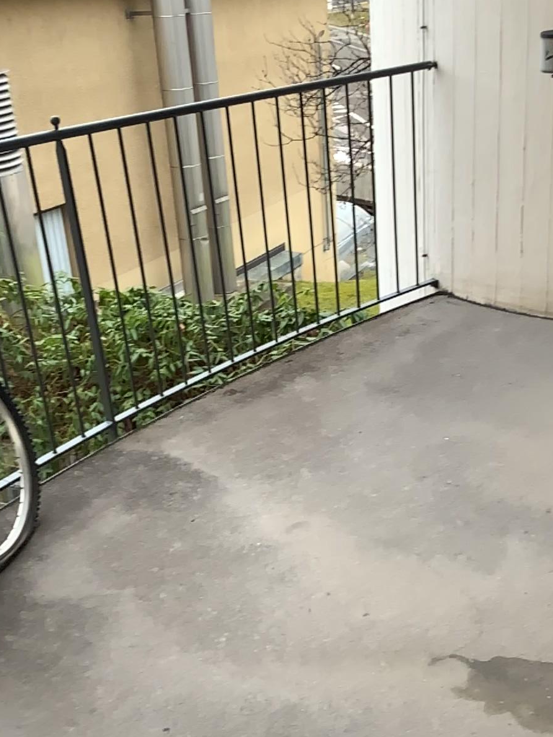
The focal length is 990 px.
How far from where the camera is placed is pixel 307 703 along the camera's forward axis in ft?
6.73

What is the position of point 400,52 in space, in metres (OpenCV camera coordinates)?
(0.55, -1.39, 4.37)

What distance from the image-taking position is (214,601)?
242cm

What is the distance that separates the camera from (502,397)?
345 cm

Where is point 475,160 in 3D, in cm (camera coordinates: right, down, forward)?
(84, -88, 417)

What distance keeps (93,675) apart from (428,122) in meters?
3.16

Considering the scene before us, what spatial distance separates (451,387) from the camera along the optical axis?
3.56 m

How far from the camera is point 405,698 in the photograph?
2.04m

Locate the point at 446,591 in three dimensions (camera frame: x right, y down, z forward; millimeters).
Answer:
(414, 544, 2390)

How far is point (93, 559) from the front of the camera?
2635 millimetres

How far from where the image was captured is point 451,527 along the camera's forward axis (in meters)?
2.67

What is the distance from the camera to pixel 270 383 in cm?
370

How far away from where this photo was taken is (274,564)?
2.56 meters

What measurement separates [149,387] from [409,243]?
70.2 inches
